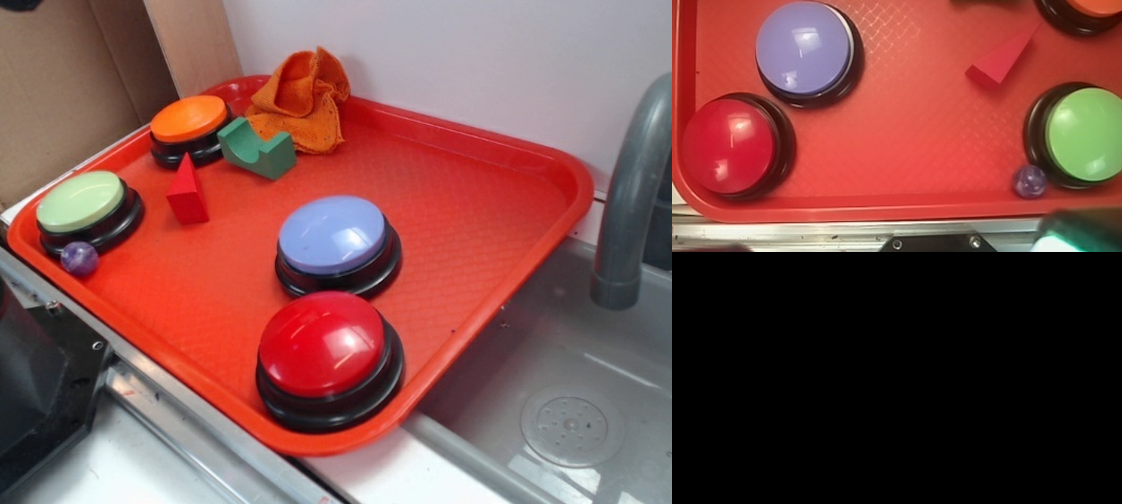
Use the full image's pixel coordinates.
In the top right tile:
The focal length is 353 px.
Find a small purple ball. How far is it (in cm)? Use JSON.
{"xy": [1030, 180], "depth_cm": 26.9}
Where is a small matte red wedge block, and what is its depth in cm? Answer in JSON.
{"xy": [1001, 59], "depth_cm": 26.5}
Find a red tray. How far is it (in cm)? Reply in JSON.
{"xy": [902, 169], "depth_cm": 28.9}
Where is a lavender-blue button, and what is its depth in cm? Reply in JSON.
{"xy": [806, 49], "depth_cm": 26.2}
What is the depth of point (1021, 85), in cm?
29.2
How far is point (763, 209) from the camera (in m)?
0.277
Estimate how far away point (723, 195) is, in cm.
28.2
